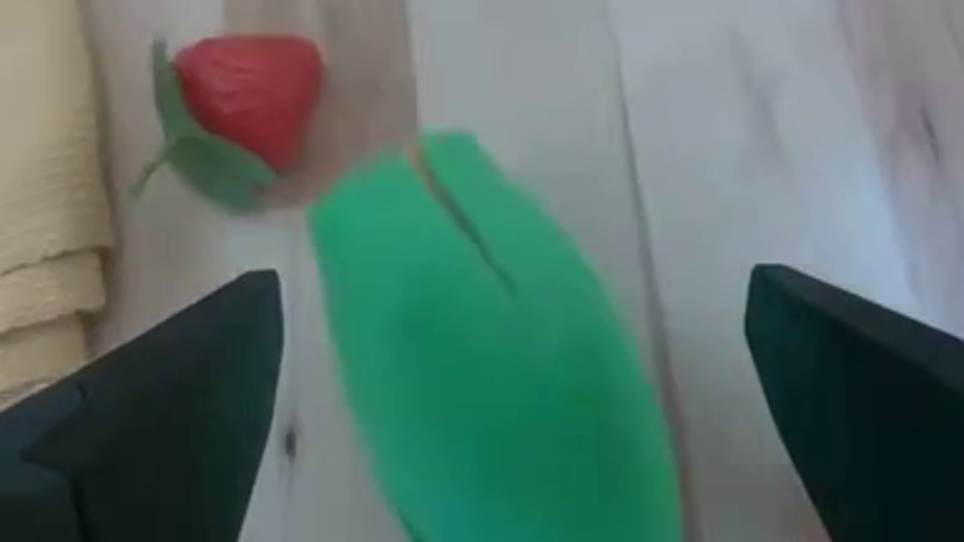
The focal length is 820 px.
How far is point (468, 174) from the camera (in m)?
0.126
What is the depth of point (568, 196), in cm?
16.5
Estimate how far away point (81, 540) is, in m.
0.059
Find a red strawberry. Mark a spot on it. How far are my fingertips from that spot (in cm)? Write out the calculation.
Where the fingertips would meet: pixel (520, 297), depth ~ 10.9 cm
Red strawberry: pixel (249, 76), depth ~ 16.3 cm
Ahead = object depth - fingertip depth = 16.3 - 10.9 = 5.4 cm
Right of the fingertips ~ -4.9 cm
Down from the fingertips ~ -3.5 cm
Distance = sqrt(ahead**2 + right**2 + down**2) = sqrt(5.4**2 + (-4.9)**2 + (-3.5)**2) = 8.1 cm
